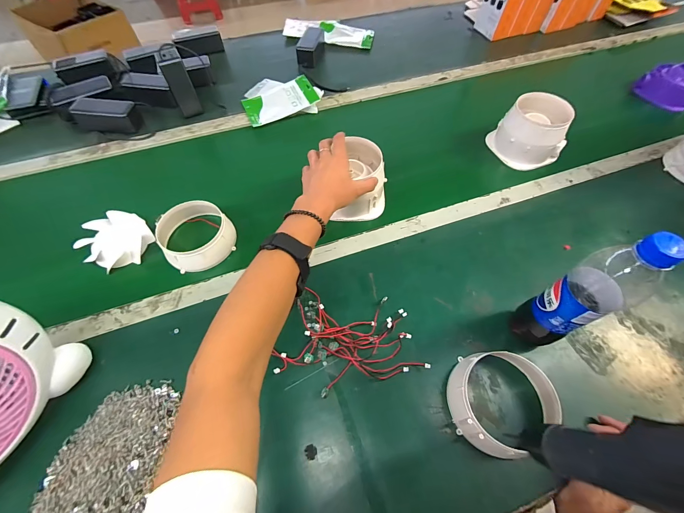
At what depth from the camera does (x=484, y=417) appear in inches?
15.39

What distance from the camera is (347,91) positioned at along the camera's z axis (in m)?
0.786

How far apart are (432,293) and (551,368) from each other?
19.3 centimetres

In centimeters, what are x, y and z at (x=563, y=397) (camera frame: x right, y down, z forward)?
(30.5, 19.4, 40.4)

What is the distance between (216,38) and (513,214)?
927mm

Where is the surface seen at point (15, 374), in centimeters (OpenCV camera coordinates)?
(-36.5, 13.3, 33.0)

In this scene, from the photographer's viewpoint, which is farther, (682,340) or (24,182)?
(24,182)

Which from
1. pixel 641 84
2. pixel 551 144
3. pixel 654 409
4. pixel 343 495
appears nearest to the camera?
pixel 343 495

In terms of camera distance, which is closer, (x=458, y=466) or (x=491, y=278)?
(x=458, y=466)

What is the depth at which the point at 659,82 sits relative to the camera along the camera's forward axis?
2.671 ft

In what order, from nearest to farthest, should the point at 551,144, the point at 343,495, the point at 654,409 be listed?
the point at 343,495, the point at 654,409, the point at 551,144

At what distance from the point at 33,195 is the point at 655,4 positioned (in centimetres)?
199.5

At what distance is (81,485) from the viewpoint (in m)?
0.335

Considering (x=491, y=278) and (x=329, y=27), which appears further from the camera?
(x=329, y=27)

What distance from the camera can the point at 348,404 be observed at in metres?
0.400

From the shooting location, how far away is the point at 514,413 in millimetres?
399

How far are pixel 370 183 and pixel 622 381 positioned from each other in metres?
0.468

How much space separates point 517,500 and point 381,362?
0.679ft

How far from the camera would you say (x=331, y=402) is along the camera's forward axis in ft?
1.312

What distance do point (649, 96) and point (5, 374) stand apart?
147.1 centimetres

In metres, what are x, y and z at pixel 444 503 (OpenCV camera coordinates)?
(0.121, 0.290, 0.346)

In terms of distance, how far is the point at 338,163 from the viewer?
465 millimetres

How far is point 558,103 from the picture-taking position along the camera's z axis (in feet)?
2.022
